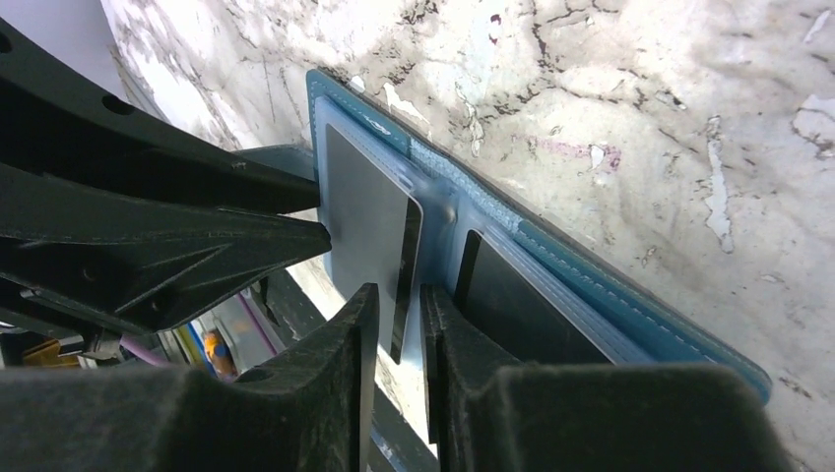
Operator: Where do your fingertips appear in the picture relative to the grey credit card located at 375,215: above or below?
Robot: The fingertips appear below the grey credit card located at 375,215 in the picture.
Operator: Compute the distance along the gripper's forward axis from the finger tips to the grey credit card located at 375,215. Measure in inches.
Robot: 0.6 inches more.
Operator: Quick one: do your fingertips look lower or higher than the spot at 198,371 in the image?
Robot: In the image, the fingertips appear higher than the spot at 198,371.
